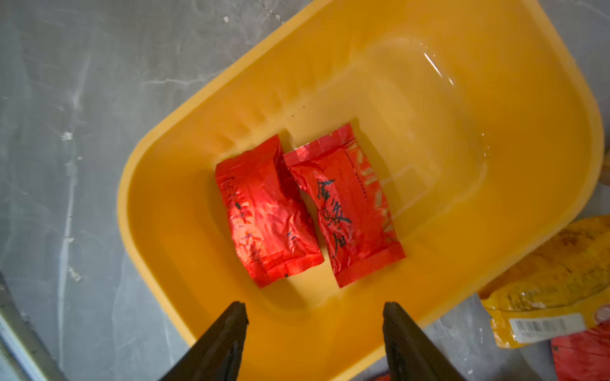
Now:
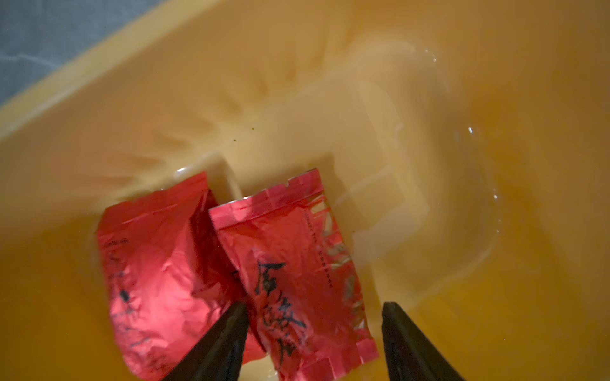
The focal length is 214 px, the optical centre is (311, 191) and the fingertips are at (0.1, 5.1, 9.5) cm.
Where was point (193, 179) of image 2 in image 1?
[269, 140]
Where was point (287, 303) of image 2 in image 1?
[337, 205]
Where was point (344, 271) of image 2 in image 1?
[374, 186]
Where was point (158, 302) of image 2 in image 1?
[257, 208]
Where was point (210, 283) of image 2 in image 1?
[288, 198]
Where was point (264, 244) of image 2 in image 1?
[320, 170]
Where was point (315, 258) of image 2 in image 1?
[353, 177]
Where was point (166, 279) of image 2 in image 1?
[262, 194]
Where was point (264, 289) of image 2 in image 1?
[323, 197]
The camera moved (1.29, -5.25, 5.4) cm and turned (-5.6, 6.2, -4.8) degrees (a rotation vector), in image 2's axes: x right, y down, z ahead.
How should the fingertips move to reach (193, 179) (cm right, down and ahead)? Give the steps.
In image 1: (269, 140)
Lens distortion: small, but non-square pixels can throw off triangulation
Depth ≈ 10.8 cm
Right of the camera = (x − centre x) × depth ÷ focal length = (193 − 311) × 10.8 ÷ 214 = -6.0 cm
Down from the camera = (y − centre y) × depth ÷ focal length = (179 − 191) × 10.8 ÷ 214 = -0.6 cm
Offset = (right, down, depth) − fingertips = (-6.0, -0.6, 10.8) − (0.1, 5.1, 9.5) = (-6.1, -5.7, 1.3) cm
If I closed now, would that point be between the fingertips? no
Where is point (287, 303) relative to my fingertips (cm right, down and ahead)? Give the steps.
In image 1: (337, 205)
Lens distortion: small
Corrected for the turn = (337, 205) rotated by (5.6, -6.2, 4.8) degrees = (313, 185)
Disparity in y = 185 − 303 = -118 px
Pixels from centre = 185 − 191 = -6 px
Depth = (focal length × move down − pixels from centre × move ahead) ÷ disparity = (214 × (-5.25) − (-6) × 5.4) ÷ (-118) = (-1123.5 − (-32.4)) ÷ (-118) = -1091.1 ÷ (-118) = 9.2 cm
Right of the camera ≈ -1.0 cm
Down from the camera ≈ 4.5 cm
Offset = (right, down, depth) − fingertips = (-1.0, 4.5, 9.2) − (0.1, 5.1, 9.5) = (-1.1, -0.6, -0.3) cm
If I closed now, would that point be between the fingertips? yes
